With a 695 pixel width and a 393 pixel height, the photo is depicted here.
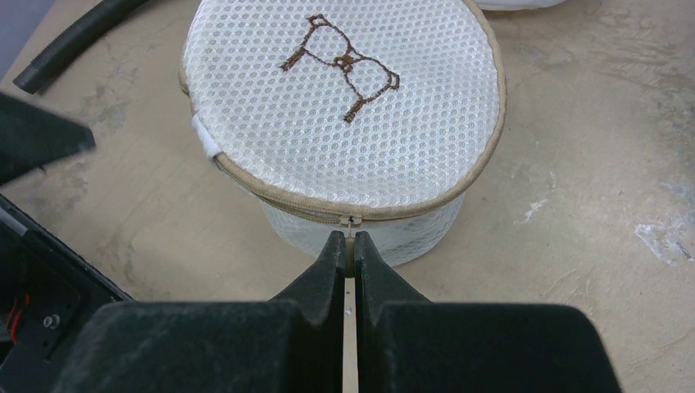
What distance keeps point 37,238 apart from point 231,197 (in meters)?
0.24

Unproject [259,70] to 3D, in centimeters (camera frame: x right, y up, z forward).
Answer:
(-4.3, 6.0, 16.0)

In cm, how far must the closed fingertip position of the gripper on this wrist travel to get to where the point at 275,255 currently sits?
17.8

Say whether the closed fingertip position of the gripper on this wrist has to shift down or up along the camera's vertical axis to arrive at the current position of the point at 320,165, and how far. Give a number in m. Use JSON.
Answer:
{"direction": "up", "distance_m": 0.031}

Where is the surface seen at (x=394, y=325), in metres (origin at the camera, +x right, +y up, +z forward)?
(0.004, -0.012, 0.033)

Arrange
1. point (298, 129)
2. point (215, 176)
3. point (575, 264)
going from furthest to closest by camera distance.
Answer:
1. point (215, 176)
2. point (575, 264)
3. point (298, 129)

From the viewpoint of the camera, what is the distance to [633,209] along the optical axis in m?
0.25

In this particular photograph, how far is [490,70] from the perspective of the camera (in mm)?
177

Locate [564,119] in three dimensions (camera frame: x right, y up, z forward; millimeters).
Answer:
(164, 65, 276)

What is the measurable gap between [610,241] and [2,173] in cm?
35.4

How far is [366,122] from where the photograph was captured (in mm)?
161

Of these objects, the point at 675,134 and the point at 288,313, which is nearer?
the point at 288,313

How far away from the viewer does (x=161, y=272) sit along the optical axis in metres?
0.34

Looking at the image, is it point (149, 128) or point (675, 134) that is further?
point (149, 128)

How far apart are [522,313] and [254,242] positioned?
1.007ft

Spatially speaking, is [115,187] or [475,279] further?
[115,187]

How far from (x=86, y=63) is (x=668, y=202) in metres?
0.62

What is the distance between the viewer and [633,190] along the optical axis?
0.25 metres

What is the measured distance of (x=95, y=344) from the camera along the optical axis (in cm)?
3.2

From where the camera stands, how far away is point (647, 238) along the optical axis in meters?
0.24

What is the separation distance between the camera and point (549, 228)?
260 mm

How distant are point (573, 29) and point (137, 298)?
458 millimetres

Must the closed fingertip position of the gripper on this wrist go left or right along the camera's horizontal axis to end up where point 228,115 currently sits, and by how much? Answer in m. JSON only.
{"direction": "left", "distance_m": 0.052}

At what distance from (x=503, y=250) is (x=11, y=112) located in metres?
0.30

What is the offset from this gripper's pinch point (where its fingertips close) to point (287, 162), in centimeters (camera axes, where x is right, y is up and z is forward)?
(-2.7, 3.2, 0.1)

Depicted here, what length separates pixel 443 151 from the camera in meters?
0.16

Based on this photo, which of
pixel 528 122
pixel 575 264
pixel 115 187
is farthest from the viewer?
pixel 115 187
